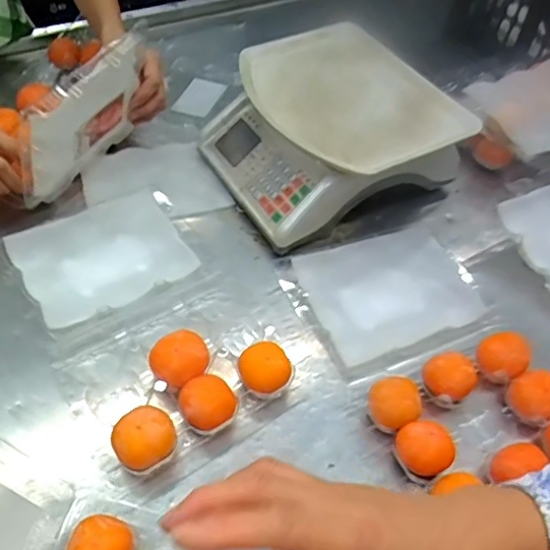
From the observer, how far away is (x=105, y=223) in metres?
0.731

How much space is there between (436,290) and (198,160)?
382 millimetres

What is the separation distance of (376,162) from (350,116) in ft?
0.315

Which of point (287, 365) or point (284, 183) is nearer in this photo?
point (287, 365)

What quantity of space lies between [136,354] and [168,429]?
0.091 meters

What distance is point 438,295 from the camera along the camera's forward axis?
27.02 inches

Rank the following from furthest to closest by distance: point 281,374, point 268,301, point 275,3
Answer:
point 275,3
point 268,301
point 281,374

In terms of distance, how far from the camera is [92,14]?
83.5 centimetres

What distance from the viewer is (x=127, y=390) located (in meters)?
0.581

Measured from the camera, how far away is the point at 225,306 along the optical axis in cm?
65.7

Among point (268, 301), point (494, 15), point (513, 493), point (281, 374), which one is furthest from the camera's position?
point (494, 15)

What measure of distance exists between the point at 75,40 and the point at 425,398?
841 mm

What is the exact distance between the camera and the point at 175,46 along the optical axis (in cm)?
99.9

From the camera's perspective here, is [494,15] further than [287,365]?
Yes

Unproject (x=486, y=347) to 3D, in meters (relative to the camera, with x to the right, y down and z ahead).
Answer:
(0.226, 0.077, 0.607)

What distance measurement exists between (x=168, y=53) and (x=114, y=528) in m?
0.778

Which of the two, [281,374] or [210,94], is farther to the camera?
[210,94]

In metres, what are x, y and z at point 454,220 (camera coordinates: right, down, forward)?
(0.245, -0.075, 0.778)

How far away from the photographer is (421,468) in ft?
1.678

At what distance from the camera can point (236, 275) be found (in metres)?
0.684

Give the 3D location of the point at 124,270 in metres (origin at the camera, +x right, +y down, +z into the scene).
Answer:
(-0.182, -0.005, 0.686)

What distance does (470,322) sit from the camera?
65.5cm

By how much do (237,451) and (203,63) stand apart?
70.6 cm
